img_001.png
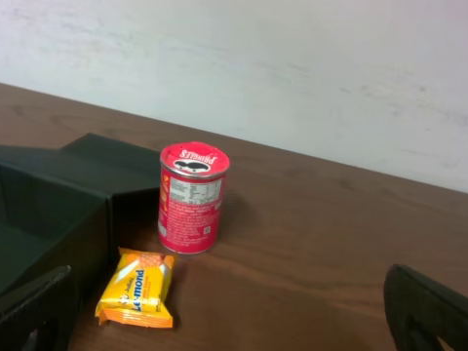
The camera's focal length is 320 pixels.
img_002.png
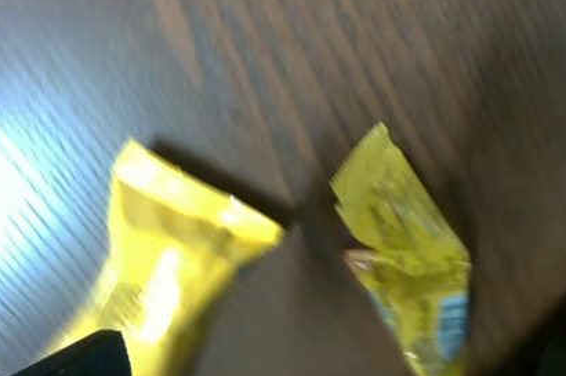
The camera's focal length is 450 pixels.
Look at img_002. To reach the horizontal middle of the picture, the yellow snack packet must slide left.
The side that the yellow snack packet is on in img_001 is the left.
